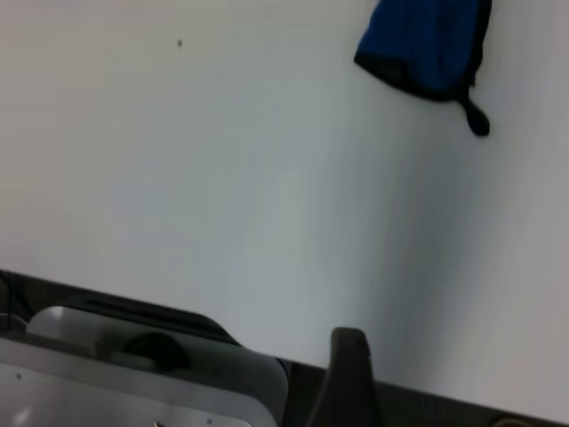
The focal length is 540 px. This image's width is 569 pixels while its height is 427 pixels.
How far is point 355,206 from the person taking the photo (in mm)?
480

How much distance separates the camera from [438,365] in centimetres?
49.3

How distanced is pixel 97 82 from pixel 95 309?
0.57m

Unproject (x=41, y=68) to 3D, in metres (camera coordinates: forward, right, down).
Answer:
(0.487, -0.212, -0.133)

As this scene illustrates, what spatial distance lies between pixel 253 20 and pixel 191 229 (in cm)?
19.1

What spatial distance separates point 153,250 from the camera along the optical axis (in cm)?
50.2

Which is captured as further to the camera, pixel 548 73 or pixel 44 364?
pixel 44 364

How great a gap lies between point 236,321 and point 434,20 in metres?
0.31

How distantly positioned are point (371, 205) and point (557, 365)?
219 mm

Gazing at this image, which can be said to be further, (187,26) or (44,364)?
(44,364)

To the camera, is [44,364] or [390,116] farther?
[44,364]

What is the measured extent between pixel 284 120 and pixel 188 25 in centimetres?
11.6

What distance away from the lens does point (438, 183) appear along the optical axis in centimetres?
47.0

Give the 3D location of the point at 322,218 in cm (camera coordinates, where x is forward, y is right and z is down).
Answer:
(48.4, 3.8, 0.0)

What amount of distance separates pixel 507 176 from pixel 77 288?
401 mm

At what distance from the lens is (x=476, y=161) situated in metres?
0.47

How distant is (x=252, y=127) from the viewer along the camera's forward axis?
0.48 metres

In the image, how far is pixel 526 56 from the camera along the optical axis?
17.65 inches

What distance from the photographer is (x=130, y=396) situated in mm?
758

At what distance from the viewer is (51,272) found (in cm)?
51.4

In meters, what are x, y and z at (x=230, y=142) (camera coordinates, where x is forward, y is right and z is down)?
(0.481, -0.044, -0.067)
